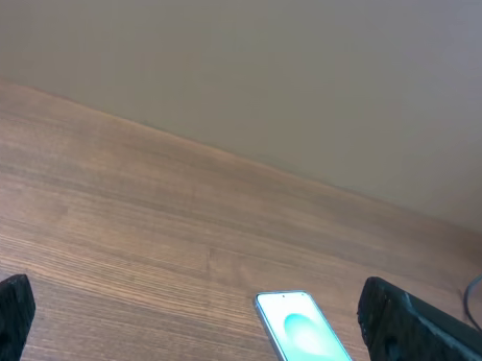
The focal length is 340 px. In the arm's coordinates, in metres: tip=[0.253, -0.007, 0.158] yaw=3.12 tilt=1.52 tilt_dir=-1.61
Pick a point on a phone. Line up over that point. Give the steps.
Phone: pixel (304, 339)
Where the gripper would land: below the picture
Offset right in the picture ≈ 0.161 m
Offset up in the picture ≈ 0.132 m
Picture right, in the arm's axes = (cos(yaw), sin(yaw)) = (cos(3.12), sin(3.12)) = (-1.000, 0.022)
Picture up, in the arm's axes = (-sin(yaw), cos(yaw)) = (-0.022, -1.000)
Move = offset right × picture right + offset up × picture up = 0.161 × (-1.000, 0.022) + 0.132 × (-0.022, -1.000) = (-0.164, -0.128) m
Goal = tip + move = (0.253, -0.007) + (-0.164, -0.128) = (0.089, -0.135) m
Distance to move = √((-0.164)² + (-0.128)²) = 0.208 m
Already lined up (within 0.02 m)? 0.208 ≥ 0.02, so no
